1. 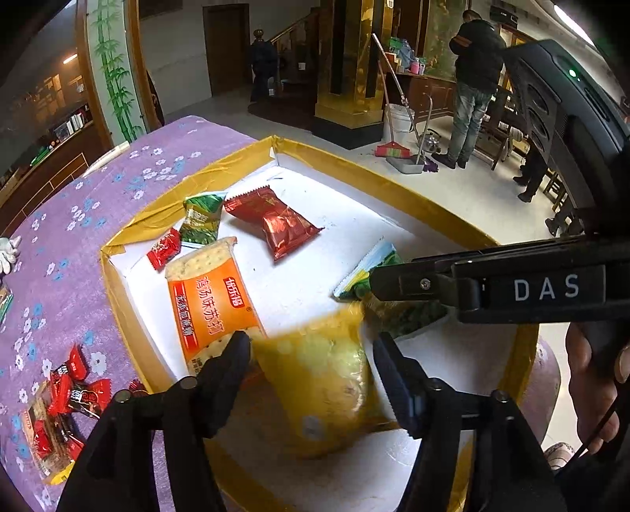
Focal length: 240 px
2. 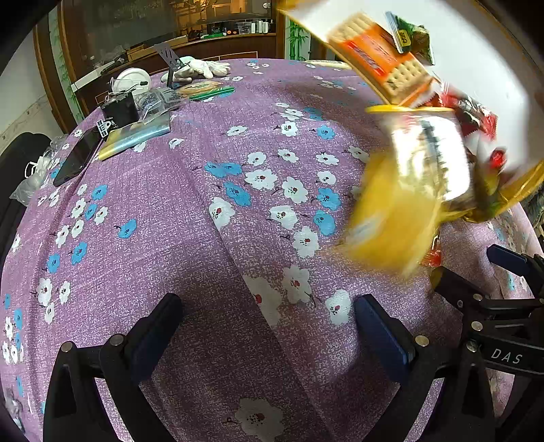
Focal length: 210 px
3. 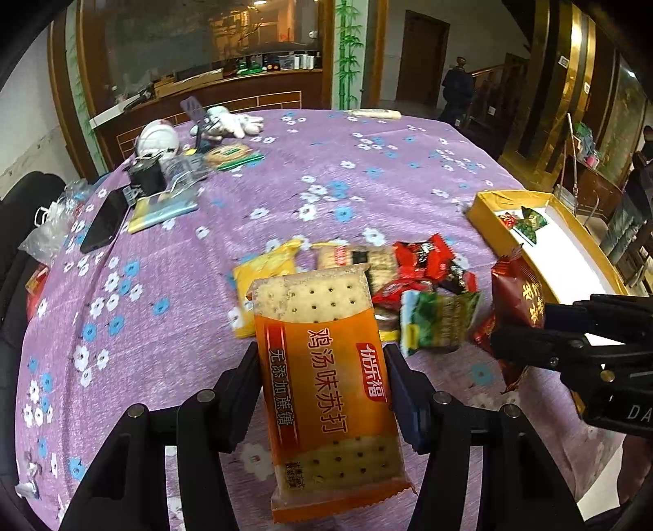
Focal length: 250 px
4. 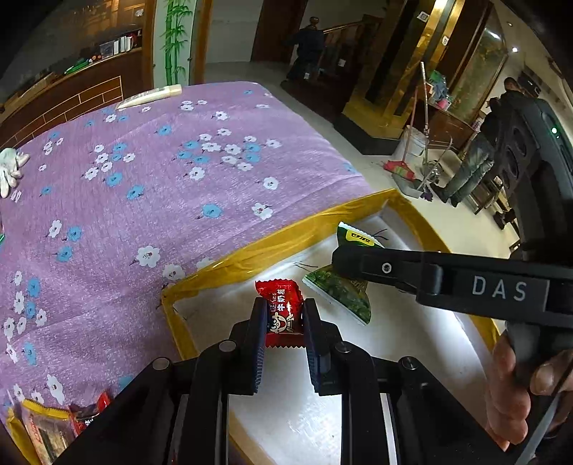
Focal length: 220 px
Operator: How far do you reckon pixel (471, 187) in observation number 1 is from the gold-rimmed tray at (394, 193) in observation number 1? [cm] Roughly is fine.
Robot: About 210 cm.
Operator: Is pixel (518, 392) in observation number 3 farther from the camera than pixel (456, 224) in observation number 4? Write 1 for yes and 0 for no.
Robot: 0
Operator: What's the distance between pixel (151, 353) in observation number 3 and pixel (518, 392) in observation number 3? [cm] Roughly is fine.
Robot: About 32 cm.
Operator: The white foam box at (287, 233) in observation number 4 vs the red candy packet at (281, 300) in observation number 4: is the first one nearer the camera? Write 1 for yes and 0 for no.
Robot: 0
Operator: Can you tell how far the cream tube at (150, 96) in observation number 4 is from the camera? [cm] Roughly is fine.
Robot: About 30 cm.
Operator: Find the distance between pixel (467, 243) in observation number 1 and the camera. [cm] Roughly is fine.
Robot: About 17 cm.
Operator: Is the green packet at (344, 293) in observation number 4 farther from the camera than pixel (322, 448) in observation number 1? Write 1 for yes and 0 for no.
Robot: 1
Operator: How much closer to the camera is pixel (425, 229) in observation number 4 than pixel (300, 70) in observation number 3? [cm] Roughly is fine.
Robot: 65 cm.
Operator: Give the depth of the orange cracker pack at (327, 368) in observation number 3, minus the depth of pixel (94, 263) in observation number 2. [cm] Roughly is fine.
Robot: -2 cm.
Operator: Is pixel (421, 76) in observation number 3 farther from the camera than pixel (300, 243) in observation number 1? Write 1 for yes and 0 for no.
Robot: 1
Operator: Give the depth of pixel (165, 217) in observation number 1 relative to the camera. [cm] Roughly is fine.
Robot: About 21 cm.
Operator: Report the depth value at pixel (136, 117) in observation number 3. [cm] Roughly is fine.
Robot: About 75 cm.
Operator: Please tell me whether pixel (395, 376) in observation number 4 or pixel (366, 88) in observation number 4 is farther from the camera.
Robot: Pixel (366, 88) in observation number 4.
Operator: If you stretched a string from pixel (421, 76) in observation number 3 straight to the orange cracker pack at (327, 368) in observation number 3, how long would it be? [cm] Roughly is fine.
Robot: About 528 cm.
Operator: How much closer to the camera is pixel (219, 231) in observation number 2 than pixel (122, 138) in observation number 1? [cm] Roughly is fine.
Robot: 69 cm.
